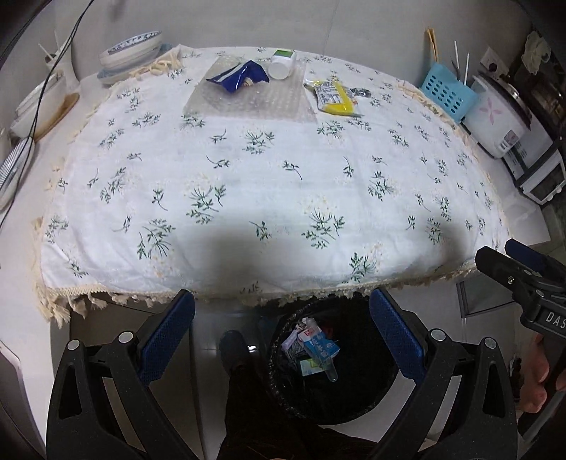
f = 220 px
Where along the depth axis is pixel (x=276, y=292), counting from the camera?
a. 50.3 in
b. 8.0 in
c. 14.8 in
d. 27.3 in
b
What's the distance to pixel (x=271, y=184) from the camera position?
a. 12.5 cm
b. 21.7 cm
b
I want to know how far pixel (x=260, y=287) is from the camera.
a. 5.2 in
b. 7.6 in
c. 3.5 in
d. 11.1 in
b
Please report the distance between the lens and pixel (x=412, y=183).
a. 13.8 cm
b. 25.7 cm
b
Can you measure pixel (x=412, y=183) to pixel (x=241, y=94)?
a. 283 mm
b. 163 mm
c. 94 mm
a
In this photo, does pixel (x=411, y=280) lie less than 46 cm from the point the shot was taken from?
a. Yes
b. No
a
